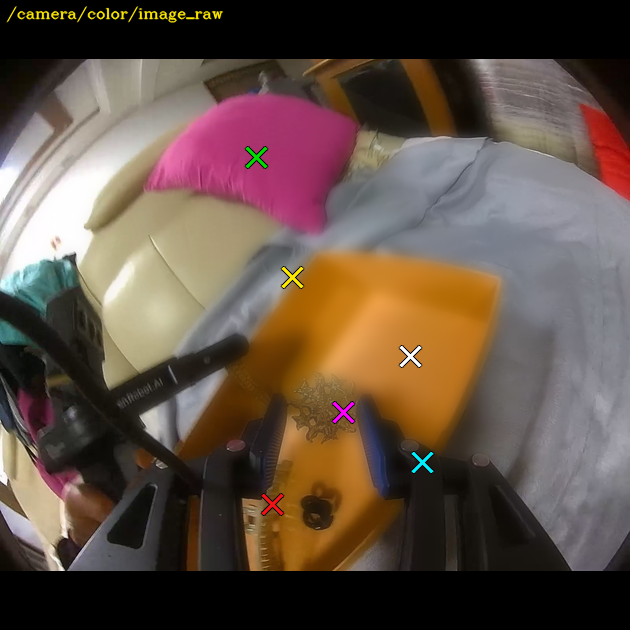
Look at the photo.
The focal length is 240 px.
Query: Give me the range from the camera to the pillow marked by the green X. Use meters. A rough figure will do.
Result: Approximately 0.31 meters.
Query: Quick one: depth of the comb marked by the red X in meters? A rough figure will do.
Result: Approximately 0.16 meters.
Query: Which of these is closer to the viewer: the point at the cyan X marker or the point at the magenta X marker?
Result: The point at the cyan X marker.
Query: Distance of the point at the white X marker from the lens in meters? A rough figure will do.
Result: Approximately 0.20 meters.
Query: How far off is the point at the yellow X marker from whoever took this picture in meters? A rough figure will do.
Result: Approximately 0.35 meters.
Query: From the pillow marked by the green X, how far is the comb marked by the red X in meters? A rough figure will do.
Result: Approximately 0.47 meters.
